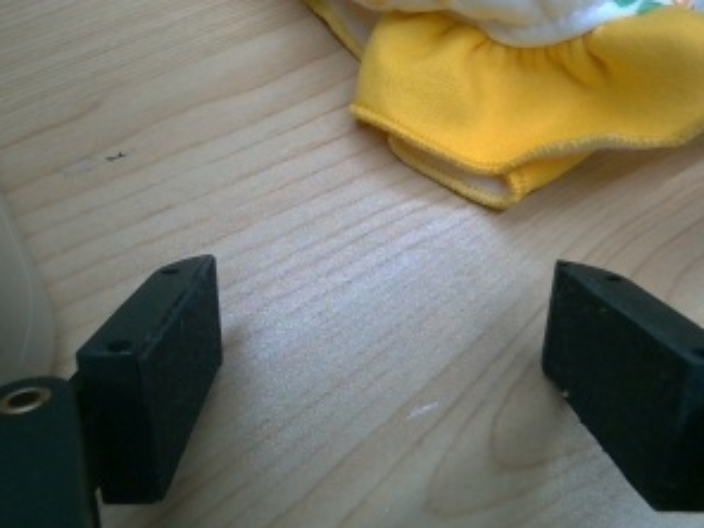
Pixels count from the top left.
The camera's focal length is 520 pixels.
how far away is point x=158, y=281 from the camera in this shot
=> Approximately 3.2 inches.
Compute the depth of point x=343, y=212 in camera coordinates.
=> Approximately 4.9 inches.
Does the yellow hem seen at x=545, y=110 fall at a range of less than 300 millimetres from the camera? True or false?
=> True.
